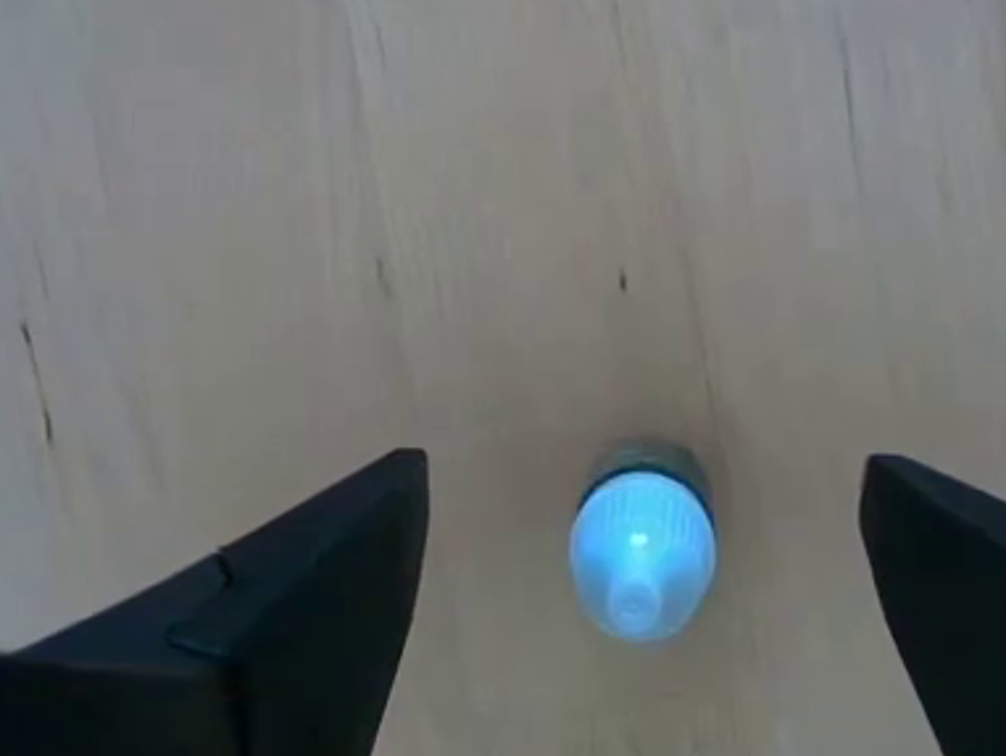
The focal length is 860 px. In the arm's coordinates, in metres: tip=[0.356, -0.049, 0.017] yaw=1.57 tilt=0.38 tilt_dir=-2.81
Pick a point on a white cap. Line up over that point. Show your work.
White cap: pixel (641, 557)
Going straight down, the gripper lands at: (642, 489)
Gap right in the picture ≈ 0.001 m
Gap up in the picture ≈ -0.005 m
Picture right, in the arm's axes = (cos(yaw), sin(yaw)) = (cos(1.57), sin(1.57)) = (0.001, 1.000)
Picture up, in the arm's axes = (-sin(yaw), cos(yaw)) = (-1.000, 0.001)
Move = gap right · picture right + gap up · picture up = 0.001 · (0.001, 1.000) + (-0.005) · (-1.000, 0.001) = (0.005, 0.001) m
Target = tip + move = (0.356, -0.049) + (0.005, 0.001) = (0.361, -0.048) m
Distance to move = √(0.005² + 0.001²) = 0.005 m
Lined up to begin with (within 0.02 m)? 0.005 < 0.02, so yes
